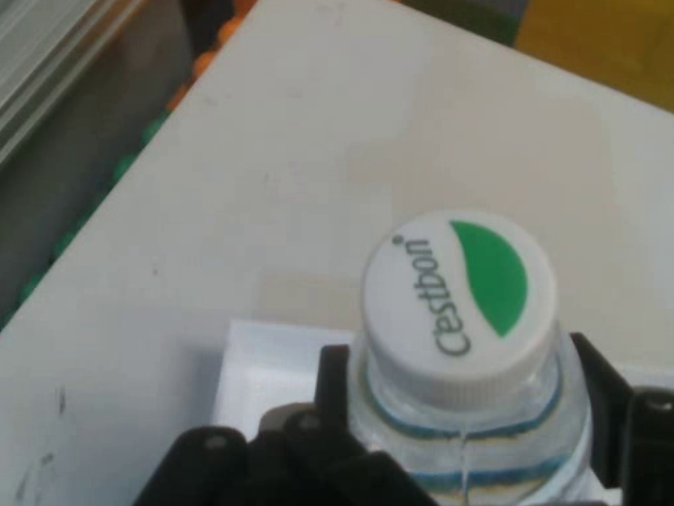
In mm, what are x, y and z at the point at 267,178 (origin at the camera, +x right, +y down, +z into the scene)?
(-50, -54, 567)

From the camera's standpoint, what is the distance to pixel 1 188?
2.329ft

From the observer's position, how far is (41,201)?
78.2 centimetres

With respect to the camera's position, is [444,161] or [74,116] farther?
[74,116]

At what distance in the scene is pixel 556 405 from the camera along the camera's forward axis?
15.0cm

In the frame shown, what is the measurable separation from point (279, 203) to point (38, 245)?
367mm

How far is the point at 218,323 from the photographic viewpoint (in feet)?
1.695

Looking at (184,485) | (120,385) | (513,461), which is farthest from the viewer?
(120,385)

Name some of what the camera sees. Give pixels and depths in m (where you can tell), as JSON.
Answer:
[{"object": "bottle", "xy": [459, 326]}, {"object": "white box", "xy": [268, 371], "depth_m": 0.503}]

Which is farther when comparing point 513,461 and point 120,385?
point 120,385

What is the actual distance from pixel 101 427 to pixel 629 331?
1.116ft

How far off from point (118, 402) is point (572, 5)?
2.511 feet

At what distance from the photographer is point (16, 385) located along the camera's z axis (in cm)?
49.5

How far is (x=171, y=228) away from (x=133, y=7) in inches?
12.27

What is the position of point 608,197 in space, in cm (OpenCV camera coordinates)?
(19.1, -3.9, 56.9)

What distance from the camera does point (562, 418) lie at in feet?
0.495

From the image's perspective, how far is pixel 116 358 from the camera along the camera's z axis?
19.85 inches

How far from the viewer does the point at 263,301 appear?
52.5 centimetres
